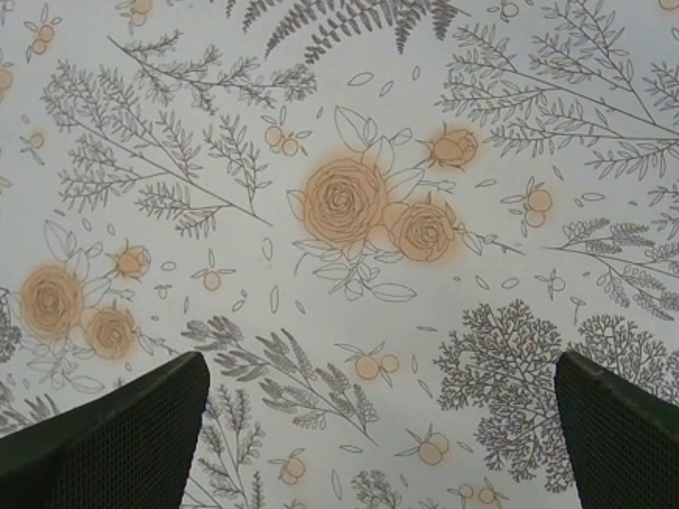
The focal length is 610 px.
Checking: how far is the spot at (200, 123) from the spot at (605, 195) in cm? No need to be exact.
20
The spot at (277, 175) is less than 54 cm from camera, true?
Yes
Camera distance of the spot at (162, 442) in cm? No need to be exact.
12
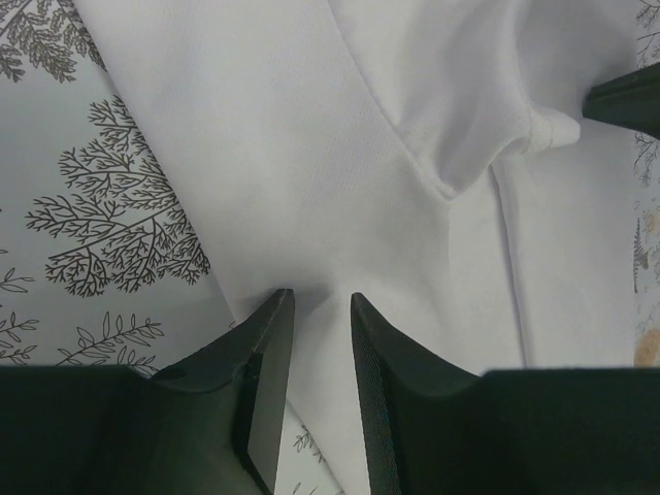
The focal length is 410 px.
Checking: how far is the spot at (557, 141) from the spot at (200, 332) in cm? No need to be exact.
18
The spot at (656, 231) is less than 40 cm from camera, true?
Yes
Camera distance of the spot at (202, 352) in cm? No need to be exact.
9
